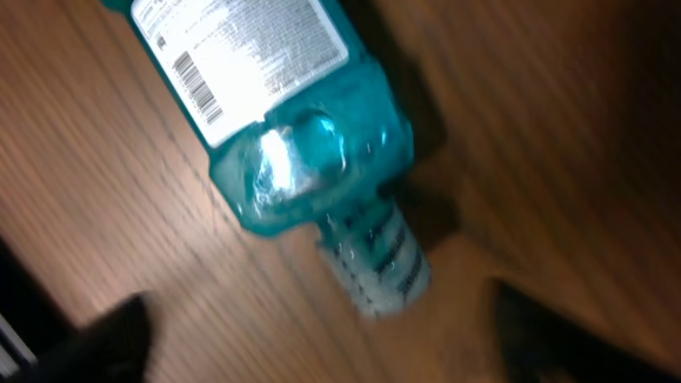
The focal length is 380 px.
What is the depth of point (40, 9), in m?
0.174
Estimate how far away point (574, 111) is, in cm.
13.5
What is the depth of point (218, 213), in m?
0.172
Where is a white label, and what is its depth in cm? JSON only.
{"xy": [240, 34], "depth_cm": 11.6}
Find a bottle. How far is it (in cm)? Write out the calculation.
Position in the image: (274, 79)
Edge pixels: (210, 159), (373, 58)
Size in pixels = √((373 - 210)² + (159 - 58)²) = 192 px
Physical size ≈ 6.1 cm
Depth = focal length · physical size / size in pixels = 380 · 6.1 / 192 = 12.1 cm
